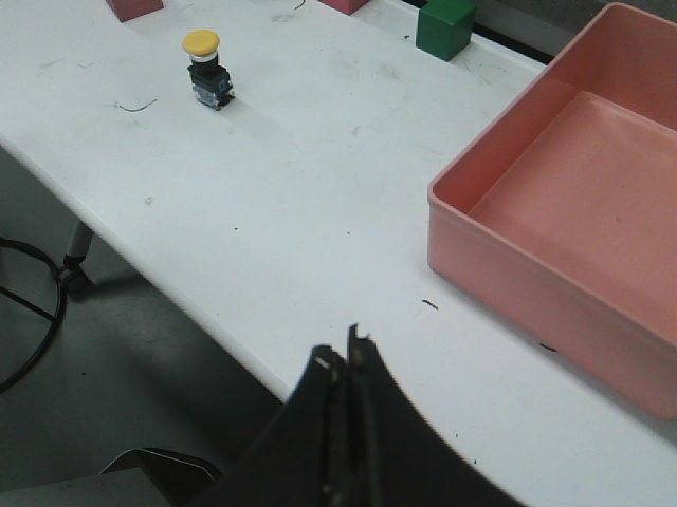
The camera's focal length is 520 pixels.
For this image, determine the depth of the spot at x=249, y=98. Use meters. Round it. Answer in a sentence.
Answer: Looking through the camera, the spot at x=249, y=98 is about 0.59 meters away.
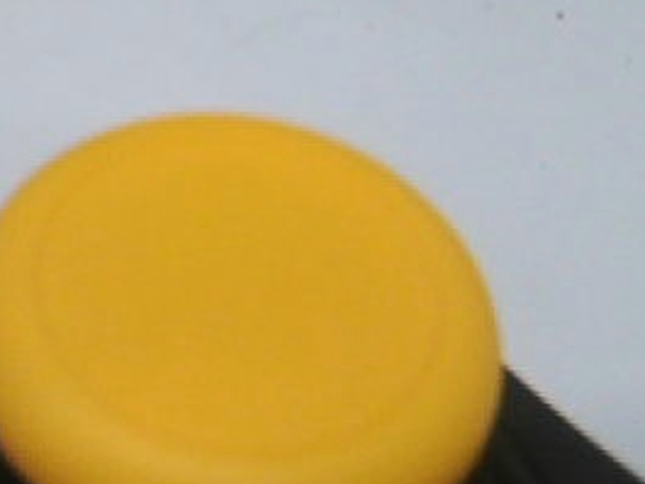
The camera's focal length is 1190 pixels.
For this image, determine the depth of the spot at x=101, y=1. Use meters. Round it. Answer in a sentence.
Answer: Looking through the camera, the spot at x=101, y=1 is about 0.22 meters away.
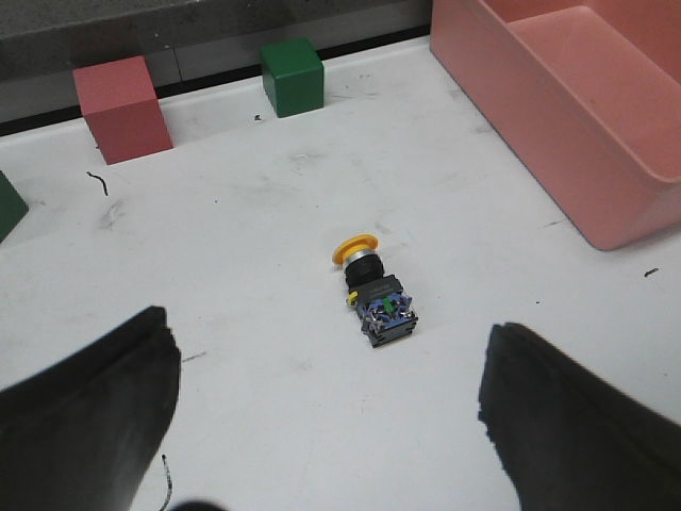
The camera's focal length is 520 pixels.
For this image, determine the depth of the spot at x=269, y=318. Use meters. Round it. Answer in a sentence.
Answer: Looking through the camera, the spot at x=269, y=318 is about 0.39 meters away.
